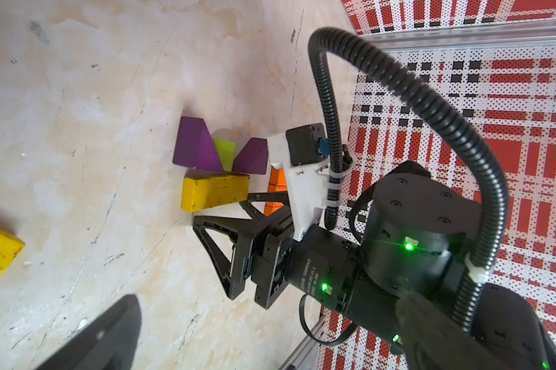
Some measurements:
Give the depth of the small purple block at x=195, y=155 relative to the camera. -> The distance between the lens and the small purple block at x=195, y=155 is 9.1in.
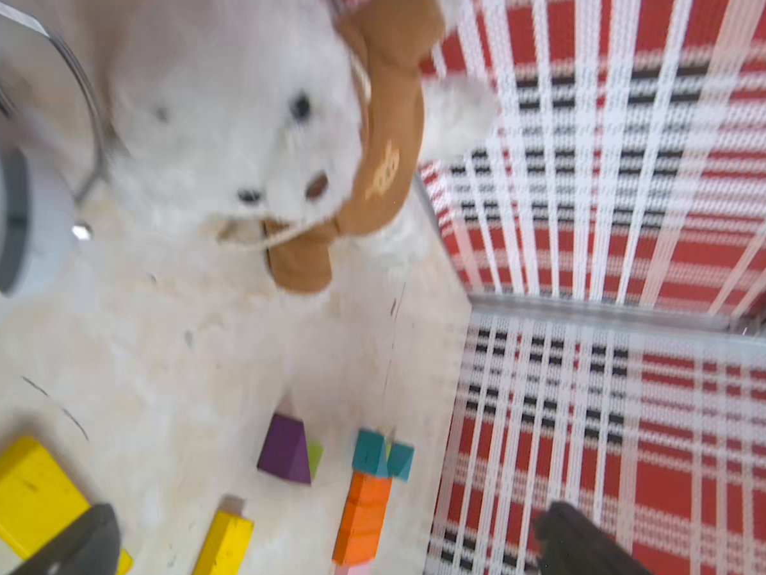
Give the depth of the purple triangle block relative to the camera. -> The distance between the lens and the purple triangle block is 12.9in.
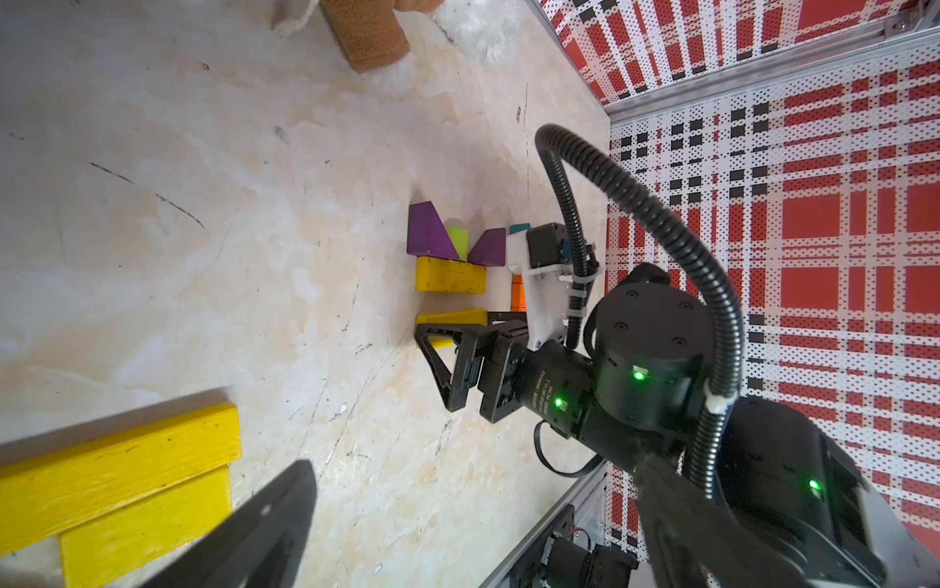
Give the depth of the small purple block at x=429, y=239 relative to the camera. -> The distance between the lens and the small purple block at x=429, y=239 is 11.1in.
